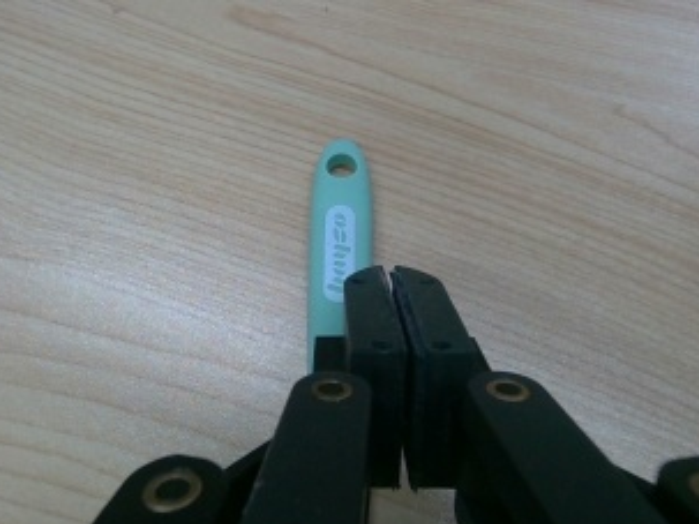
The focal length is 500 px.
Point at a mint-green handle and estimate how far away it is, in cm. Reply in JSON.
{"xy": [340, 234], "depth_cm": 11.7}
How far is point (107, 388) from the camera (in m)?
0.12
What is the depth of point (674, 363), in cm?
11.4
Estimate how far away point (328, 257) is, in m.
0.12
